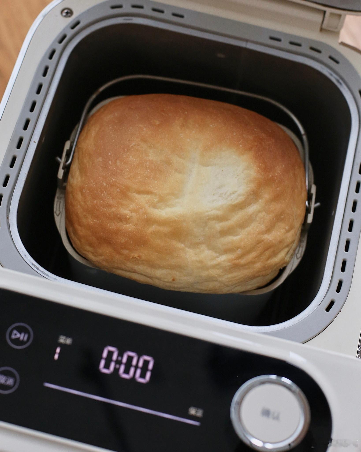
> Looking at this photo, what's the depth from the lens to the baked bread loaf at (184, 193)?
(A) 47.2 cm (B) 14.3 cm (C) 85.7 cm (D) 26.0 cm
(A)
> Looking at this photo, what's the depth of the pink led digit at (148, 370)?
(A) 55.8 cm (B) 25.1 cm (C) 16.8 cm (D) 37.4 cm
(D)
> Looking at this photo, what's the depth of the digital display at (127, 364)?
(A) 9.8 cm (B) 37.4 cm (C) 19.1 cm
(B)
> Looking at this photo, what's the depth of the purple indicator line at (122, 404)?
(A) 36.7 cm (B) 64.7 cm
(A)
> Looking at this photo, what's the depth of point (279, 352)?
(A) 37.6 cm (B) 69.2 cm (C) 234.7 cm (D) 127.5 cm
(A)
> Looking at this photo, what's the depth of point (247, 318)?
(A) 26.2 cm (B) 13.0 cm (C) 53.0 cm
(C)
